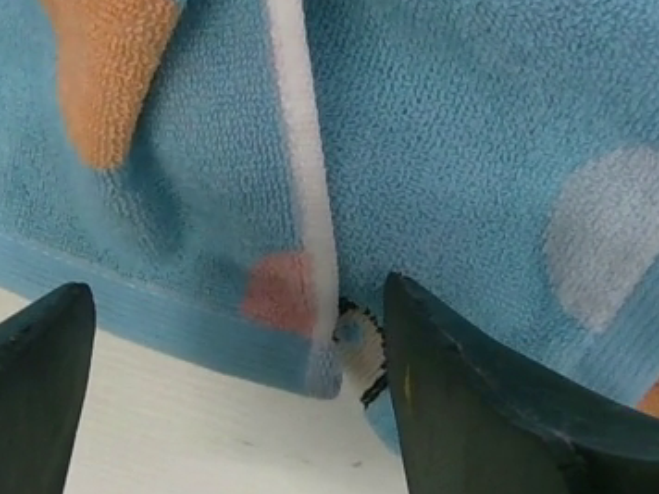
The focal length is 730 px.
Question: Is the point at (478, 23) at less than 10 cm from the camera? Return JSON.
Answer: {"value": false}

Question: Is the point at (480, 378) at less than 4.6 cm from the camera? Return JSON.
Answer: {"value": false}

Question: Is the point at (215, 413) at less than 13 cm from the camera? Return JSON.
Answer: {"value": false}

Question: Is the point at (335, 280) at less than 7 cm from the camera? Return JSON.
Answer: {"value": false}

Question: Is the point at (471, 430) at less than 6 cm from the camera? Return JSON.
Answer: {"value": false}

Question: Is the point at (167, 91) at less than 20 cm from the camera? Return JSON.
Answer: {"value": true}

